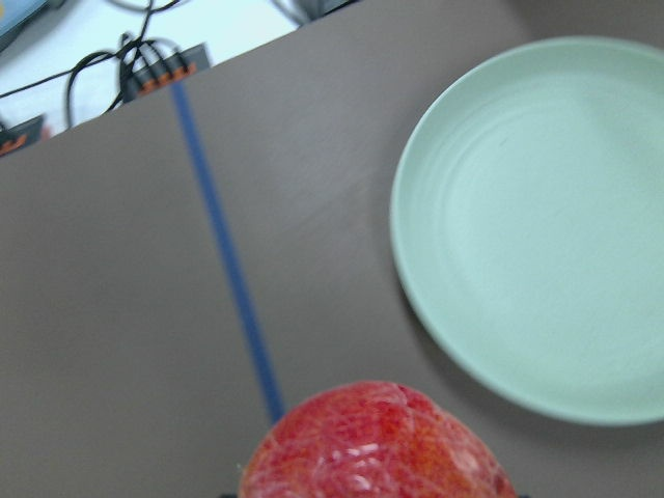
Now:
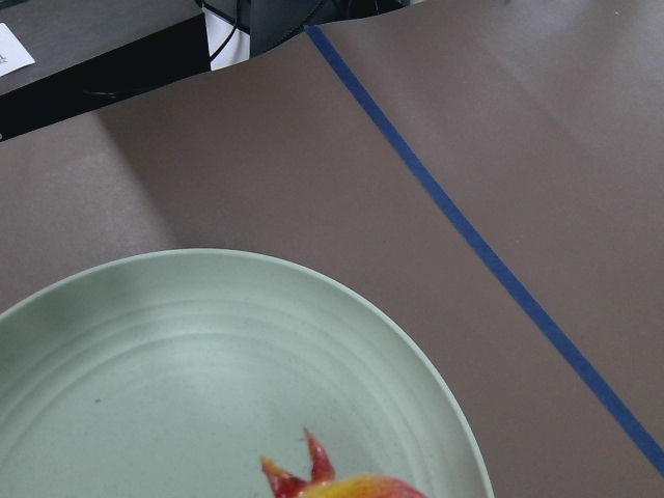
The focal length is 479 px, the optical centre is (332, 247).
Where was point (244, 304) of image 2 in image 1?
[610, 76]
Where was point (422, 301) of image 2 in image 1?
out of view
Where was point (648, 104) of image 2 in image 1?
out of view
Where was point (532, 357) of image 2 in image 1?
out of view
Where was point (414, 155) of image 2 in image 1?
out of view
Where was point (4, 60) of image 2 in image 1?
out of view
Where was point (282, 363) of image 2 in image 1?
[636, 117]
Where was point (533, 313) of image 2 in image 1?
out of view
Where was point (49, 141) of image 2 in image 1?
out of view
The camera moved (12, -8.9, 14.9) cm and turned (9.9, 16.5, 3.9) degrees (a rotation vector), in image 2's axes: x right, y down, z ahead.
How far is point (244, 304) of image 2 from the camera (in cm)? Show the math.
Same point in image 1: (610, 76)
Lens distortion: small
Corrected for the turn = (610, 76) rotated by (-9.9, -16.5, -3.9) degrees = (433, 167)
Parallax in x = 433 - 244 = 189 px
Pixels from centre = 433 - 332 = 101 px
Depth = (focal length · move right - pixels from centre · move ahead) / parallax = (479 · 12 - 101 · 14.9) / 189 = (5748 - 1504.9) / 189 = 4243.1 / 189 = 22.5 cm
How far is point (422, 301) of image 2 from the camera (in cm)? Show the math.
Same point in image 1: out of view, so can't triangulate
Depth ≈ 25.0 cm
